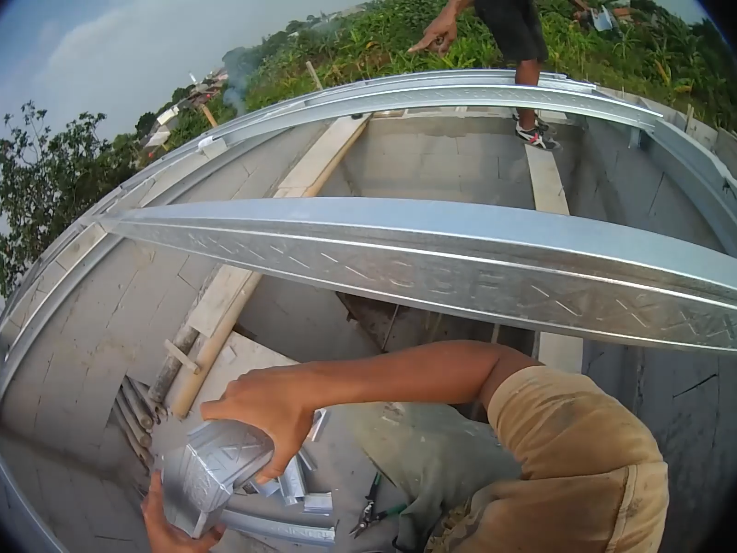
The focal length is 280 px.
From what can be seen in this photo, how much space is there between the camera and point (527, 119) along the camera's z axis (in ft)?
3.540

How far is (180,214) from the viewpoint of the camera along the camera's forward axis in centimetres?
29.7

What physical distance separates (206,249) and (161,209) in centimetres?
13.5

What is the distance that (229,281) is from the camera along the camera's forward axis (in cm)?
116.7

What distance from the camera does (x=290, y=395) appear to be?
25.1 centimetres

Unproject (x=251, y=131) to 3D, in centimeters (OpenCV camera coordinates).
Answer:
(-62.0, -77.5, 127.2)

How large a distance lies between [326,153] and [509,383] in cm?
159.0

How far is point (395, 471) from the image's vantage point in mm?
383

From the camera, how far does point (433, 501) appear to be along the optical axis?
1.074 ft

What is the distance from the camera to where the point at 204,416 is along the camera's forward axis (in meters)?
0.235

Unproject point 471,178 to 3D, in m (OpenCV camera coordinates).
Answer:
(0.768, -0.714, 1.911)

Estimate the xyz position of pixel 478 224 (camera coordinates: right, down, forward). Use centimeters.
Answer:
(6.0, -2.8, 14.4)

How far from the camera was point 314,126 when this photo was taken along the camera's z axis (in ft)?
6.068

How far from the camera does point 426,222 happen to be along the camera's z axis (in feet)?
0.501
